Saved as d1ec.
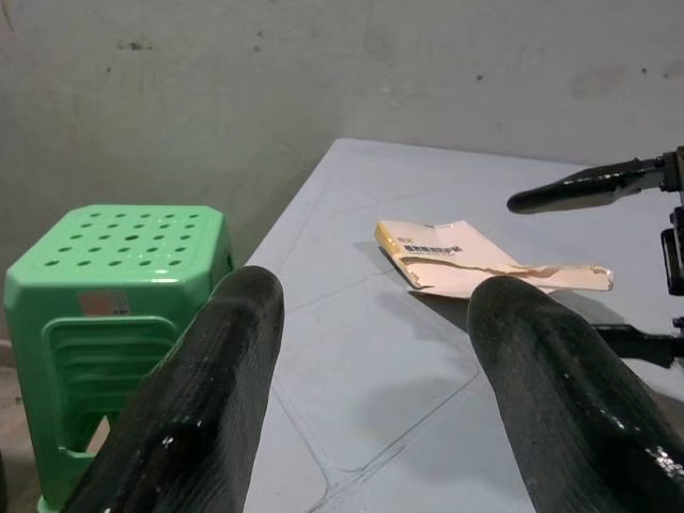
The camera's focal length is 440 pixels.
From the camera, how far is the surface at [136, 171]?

862mm

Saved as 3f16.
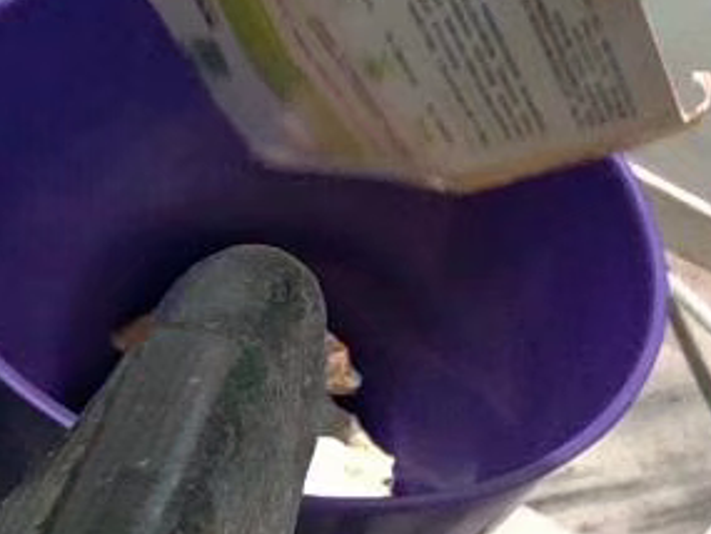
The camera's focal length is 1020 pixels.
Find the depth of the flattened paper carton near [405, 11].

243mm

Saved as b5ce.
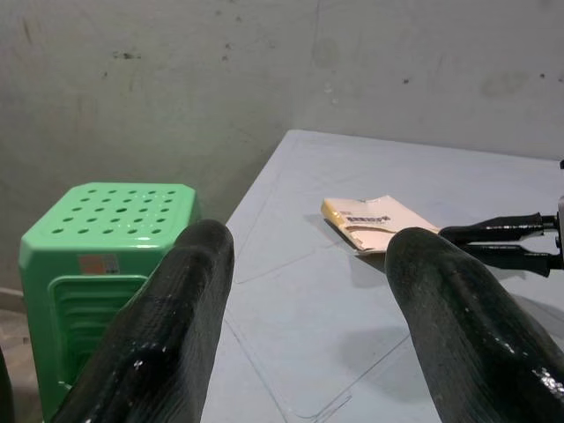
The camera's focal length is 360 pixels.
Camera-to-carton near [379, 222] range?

369mm

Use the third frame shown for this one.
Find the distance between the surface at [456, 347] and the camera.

66mm

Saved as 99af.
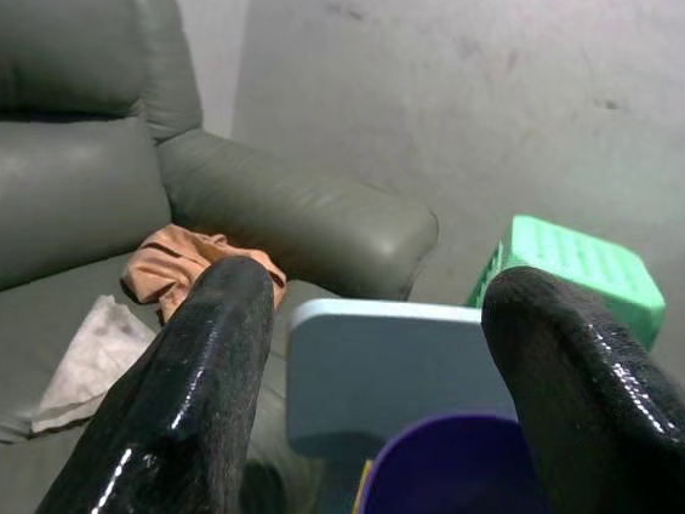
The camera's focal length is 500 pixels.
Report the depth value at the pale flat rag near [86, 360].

629mm

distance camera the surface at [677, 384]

64mm

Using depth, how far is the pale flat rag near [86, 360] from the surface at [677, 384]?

687mm

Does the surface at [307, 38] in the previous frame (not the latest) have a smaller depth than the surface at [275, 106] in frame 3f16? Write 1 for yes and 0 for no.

0

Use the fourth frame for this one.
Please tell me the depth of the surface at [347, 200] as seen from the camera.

922mm

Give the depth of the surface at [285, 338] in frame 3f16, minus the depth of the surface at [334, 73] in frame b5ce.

-716mm

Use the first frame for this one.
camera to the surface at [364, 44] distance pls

795mm

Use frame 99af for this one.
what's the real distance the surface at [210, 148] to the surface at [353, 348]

673mm

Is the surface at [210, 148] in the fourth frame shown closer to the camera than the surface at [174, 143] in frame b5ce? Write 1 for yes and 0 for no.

0

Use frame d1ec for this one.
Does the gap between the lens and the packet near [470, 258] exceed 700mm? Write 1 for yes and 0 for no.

0

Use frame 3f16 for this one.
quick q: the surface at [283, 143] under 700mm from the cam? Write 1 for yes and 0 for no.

1

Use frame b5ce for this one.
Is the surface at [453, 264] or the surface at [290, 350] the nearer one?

the surface at [453, 264]

